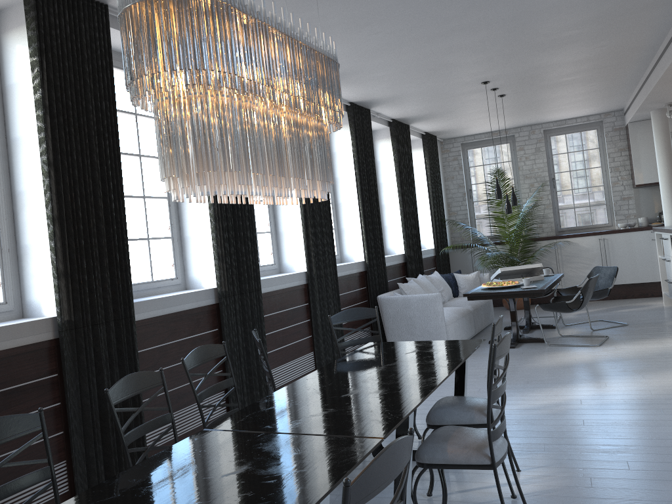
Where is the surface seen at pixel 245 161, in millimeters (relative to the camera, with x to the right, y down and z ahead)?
(-330, -247, 2124)

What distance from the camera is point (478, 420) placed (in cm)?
322

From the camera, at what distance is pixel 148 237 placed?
15.6ft

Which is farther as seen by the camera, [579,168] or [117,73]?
[579,168]

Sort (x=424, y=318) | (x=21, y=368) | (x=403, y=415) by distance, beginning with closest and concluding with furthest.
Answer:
(x=403, y=415), (x=21, y=368), (x=424, y=318)

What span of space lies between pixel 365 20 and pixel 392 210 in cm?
456

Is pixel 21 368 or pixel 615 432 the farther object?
pixel 615 432

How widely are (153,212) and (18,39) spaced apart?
167 centimetres

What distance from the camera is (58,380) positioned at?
3520mm

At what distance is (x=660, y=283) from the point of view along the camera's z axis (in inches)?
385

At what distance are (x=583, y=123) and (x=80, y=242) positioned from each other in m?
9.57

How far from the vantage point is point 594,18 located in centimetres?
543

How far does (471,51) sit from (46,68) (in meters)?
4.11

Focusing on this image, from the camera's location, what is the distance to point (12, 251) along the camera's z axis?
3.70 metres

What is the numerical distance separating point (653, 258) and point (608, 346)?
4021mm

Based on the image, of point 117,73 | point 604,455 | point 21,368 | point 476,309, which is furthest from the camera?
point 476,309

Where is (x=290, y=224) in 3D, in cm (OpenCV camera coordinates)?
(-50, -4, 640)

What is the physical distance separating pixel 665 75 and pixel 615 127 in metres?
3.87

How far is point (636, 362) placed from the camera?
18.7ft

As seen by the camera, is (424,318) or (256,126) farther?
(424,318)

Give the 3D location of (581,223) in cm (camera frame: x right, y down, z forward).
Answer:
(455, -10, 1077)

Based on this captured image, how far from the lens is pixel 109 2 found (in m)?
4.05

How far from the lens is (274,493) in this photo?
185 centimetres
